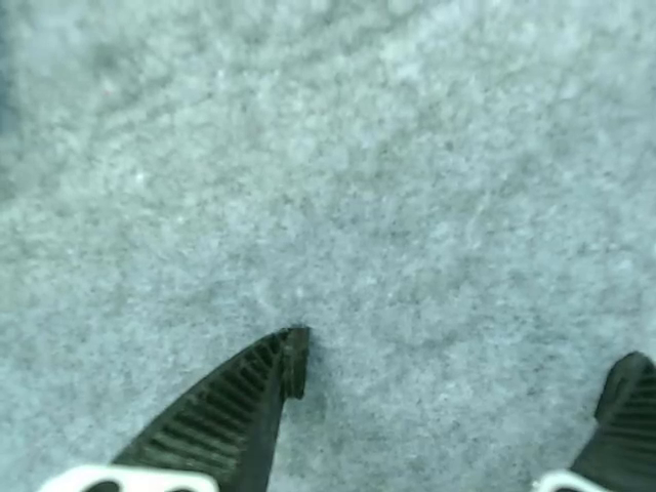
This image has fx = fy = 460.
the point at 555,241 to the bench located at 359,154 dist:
6cm
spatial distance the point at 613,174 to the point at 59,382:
17cm
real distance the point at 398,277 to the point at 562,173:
5cm
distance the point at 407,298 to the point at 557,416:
6cm
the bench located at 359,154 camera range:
12cm
